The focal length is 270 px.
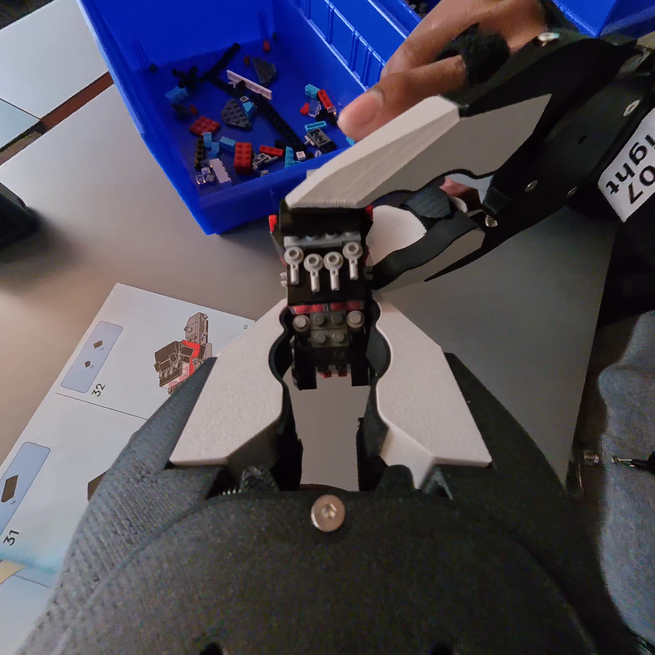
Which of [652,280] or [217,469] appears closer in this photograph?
[217,469]

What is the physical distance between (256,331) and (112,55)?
256mm

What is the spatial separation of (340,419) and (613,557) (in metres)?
0.208

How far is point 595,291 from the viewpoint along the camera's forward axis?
0.870 ft

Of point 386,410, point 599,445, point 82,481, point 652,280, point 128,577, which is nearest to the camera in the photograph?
point 128,577

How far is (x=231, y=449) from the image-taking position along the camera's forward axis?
6.5 cm

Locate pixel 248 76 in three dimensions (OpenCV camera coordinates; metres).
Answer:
(-0.097, -0.307, 0.337)

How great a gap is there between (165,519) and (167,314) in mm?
212

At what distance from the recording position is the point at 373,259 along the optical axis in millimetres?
171

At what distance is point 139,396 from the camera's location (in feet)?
0.681

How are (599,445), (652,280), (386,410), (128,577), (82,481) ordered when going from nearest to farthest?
(128,577)
(386,410)
(82,481)
(599,445)
(652,280)

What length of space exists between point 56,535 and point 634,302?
49.0 cm

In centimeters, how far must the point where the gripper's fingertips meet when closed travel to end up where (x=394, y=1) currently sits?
26.8

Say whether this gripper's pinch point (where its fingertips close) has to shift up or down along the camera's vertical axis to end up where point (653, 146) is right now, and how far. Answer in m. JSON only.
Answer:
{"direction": "up", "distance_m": 0.061}

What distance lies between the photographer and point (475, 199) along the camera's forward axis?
0.536 ft

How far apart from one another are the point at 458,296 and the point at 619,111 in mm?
153

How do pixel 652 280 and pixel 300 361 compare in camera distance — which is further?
pixel 652 280

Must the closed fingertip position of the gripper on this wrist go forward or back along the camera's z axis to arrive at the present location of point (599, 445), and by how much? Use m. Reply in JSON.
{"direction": "forward", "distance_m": 0.063}

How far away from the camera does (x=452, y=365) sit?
8.9 cm

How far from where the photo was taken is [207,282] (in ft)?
0.802

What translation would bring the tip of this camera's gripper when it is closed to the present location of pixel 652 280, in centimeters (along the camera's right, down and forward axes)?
(29.2, -2.6, 9.5)

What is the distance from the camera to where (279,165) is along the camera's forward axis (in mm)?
292

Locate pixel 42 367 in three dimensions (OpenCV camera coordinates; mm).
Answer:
(-219, 31, 211)

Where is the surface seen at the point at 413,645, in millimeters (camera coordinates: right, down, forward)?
(12, 43, 37)

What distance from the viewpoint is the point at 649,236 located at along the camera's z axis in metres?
0.123

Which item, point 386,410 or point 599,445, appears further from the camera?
point 599,445

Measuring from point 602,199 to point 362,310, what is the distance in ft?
1.115
